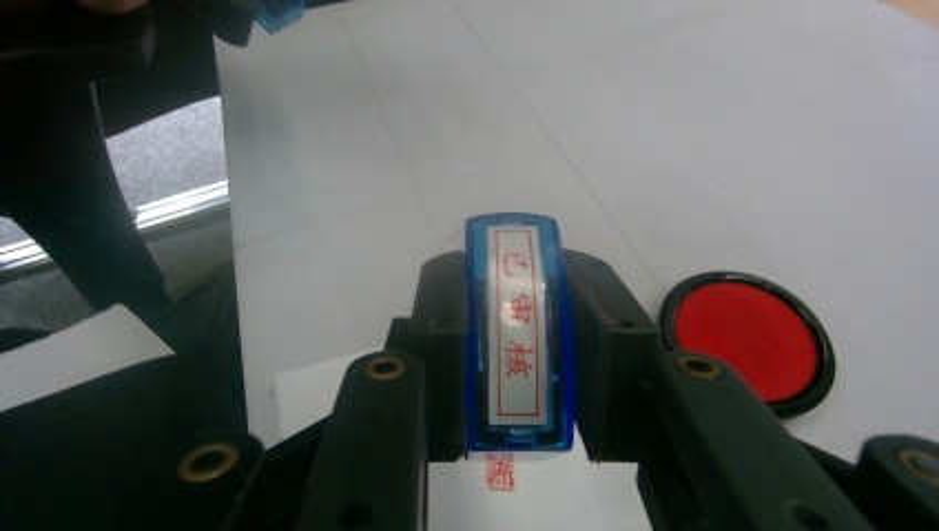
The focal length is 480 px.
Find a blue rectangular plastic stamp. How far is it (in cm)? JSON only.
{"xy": [519, 370], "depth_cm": 8.8}
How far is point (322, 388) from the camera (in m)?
0.216
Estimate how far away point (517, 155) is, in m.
0.296
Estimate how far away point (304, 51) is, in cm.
38.3
